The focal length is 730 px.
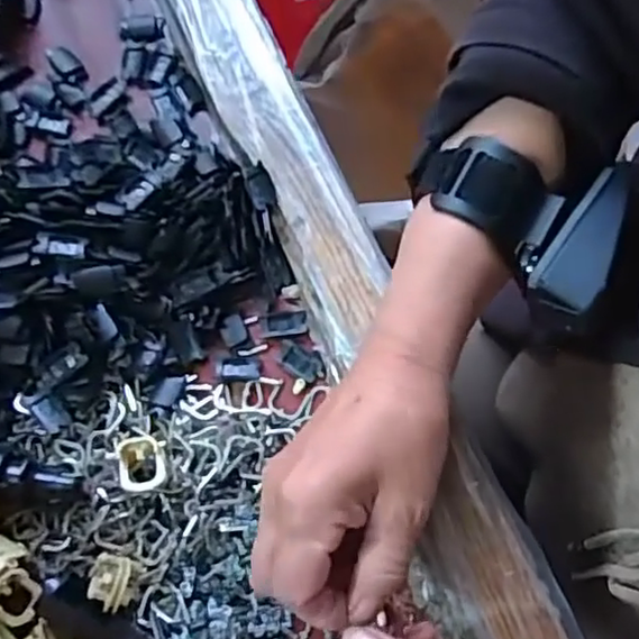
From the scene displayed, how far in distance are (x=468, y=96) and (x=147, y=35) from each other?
218 millimetres

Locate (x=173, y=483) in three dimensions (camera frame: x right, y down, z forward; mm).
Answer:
(-69, 78, 347)

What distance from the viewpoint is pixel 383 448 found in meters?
0.26

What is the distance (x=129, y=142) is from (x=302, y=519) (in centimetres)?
24.9

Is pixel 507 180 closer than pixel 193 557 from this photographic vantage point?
Yes

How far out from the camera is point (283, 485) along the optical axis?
0.26 metres

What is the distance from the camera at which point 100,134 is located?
0.42 m

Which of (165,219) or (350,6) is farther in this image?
(350,6)

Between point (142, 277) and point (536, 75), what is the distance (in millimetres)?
203

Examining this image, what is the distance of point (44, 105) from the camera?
1.429 ft

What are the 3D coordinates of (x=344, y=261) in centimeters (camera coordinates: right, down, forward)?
(1.3, -2.8, 37.4)

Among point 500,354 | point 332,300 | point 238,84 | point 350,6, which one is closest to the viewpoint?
point 332,300

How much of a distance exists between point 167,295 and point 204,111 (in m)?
0.11

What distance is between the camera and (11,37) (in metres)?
0.45

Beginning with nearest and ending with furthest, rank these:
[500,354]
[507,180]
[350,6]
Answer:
[507,180] < [500,354] < [350,6]

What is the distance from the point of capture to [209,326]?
37.9 centimetres

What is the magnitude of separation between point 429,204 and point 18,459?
21.7cm

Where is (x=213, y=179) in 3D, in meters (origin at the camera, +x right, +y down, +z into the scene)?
(-0.054, -0.071, 0.400)

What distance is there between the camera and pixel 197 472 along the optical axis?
0.35 meters

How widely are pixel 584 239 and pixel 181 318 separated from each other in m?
0.20

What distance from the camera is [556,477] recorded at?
37.9cm

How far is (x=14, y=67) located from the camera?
0.45 metres

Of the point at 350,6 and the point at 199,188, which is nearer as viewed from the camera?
the point at 199,188
